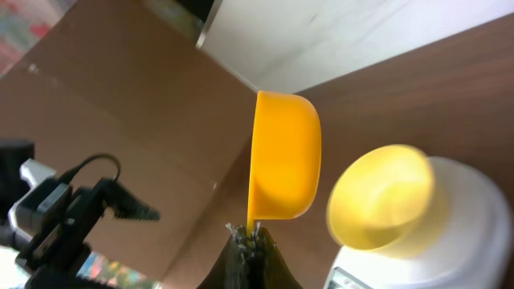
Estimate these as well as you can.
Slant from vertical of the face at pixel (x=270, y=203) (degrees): 1
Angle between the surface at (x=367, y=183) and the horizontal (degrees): 70
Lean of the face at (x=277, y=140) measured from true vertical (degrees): 15
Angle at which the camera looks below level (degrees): 18
